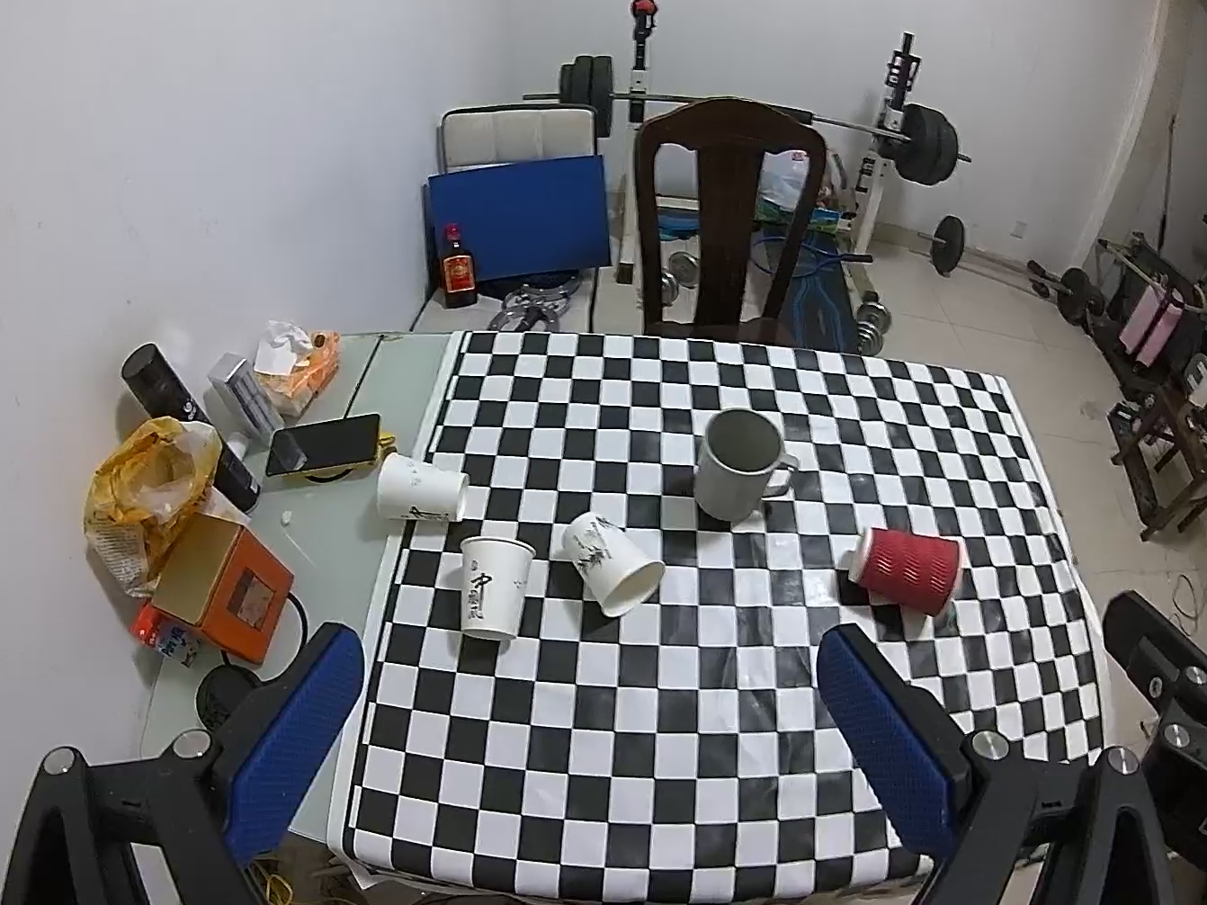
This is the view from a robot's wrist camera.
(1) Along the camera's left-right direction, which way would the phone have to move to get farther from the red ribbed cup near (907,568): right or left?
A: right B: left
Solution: B
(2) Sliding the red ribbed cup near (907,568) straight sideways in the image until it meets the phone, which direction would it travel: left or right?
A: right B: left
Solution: B
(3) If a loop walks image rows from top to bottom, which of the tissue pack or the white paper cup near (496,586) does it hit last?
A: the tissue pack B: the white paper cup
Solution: B
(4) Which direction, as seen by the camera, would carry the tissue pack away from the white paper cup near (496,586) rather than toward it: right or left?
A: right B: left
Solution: B
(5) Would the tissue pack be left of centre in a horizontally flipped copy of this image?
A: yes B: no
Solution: B
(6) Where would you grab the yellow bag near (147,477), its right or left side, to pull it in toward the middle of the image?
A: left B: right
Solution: B
